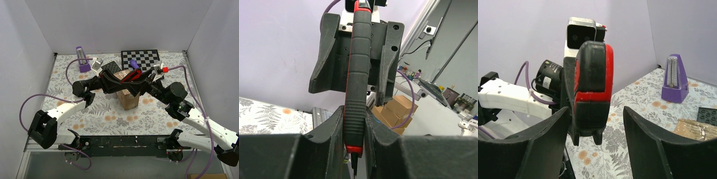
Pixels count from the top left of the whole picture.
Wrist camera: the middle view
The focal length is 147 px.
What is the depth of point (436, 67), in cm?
287.0
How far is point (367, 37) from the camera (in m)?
0.13
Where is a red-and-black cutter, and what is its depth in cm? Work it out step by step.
Pixel: (357, 75)
Edge pixels: (347, 77), (367, 79)
Apparent span = √((367 - 347)² + (79 - 77)²) = 20 px
Actual span ≈ 1.7 cm
Distance = focal length · actual span / apparent span = 147 · 1.7 / 20 = 12.5 cm
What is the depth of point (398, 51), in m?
0.18
